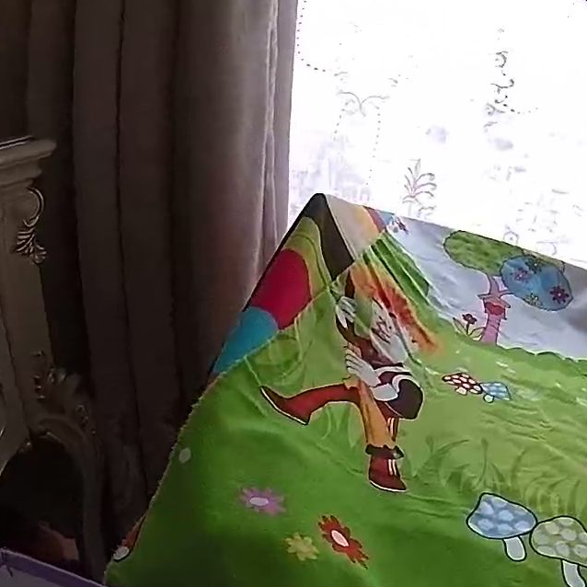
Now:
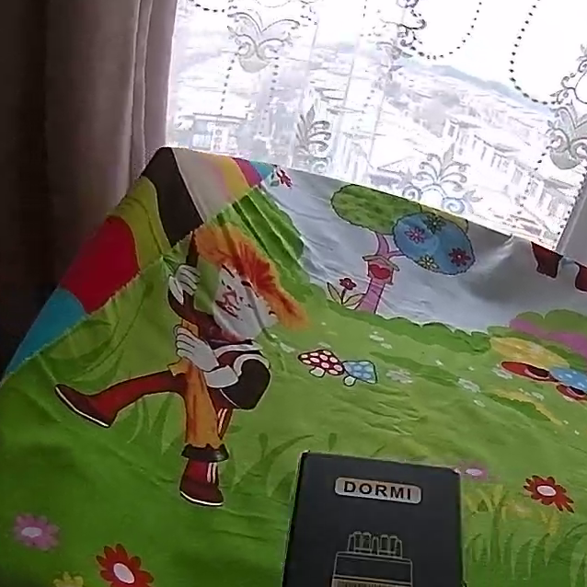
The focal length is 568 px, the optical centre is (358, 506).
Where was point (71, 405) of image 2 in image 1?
[273, 404]
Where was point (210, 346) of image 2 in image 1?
[371, 366]
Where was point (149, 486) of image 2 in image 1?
[346, 473]
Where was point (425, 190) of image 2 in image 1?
[523, 235]
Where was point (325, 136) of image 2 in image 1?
[432, 187]
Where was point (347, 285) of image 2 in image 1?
[469, 320]
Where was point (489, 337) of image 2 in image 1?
out of view
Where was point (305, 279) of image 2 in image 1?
[434, 314]
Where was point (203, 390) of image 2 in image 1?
[372, 402]
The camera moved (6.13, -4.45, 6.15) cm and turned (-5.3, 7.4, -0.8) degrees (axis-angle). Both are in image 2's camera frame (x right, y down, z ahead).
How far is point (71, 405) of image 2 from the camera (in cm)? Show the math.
Same point in image 1: (273, 404)
Lens distortion: too large to triangulate
Estimated depth ≈ 28.8 cm
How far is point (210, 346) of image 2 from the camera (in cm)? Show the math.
Same point in image 1: (371, 366)
Lens distortion: too large to triangulate
Estimated depth ≈ 39.2 cm
